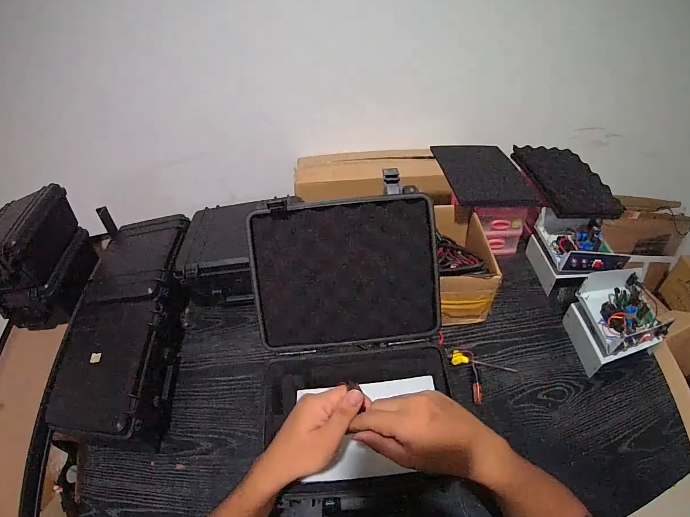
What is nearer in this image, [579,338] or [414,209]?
[414,209]

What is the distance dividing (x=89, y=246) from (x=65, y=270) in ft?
0.341

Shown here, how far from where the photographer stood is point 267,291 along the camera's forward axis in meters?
0.518

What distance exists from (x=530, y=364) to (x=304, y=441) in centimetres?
46.7

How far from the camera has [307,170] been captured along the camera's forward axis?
3.550ft

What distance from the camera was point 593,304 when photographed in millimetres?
553

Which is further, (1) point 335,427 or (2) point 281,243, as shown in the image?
(2) point 281,243

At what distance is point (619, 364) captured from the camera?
0.526 meters

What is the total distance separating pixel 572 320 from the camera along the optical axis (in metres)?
0.596

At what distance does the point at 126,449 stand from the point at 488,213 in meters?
0.858

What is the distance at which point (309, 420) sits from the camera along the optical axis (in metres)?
0.325

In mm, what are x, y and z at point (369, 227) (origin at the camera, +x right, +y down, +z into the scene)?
(35, -45, 515)

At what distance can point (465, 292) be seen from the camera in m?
0.579

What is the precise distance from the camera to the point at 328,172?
104.8cm

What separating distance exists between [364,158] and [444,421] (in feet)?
3.121

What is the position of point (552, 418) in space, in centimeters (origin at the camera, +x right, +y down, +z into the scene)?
(36.4, 26.9, 49.0)

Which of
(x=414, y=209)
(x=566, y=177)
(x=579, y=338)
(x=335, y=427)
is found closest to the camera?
(x=335, y=427)

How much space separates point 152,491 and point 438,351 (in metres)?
0.538

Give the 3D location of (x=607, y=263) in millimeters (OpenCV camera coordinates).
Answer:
(580, -5, 622)

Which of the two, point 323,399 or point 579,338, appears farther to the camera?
point 579,338

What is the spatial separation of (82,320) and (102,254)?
0.680ft

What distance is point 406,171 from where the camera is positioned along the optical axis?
1087 millimetres

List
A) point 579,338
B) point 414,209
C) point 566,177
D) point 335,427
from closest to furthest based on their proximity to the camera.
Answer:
point 335,427
point 414,209
point 579,338
point 566,177
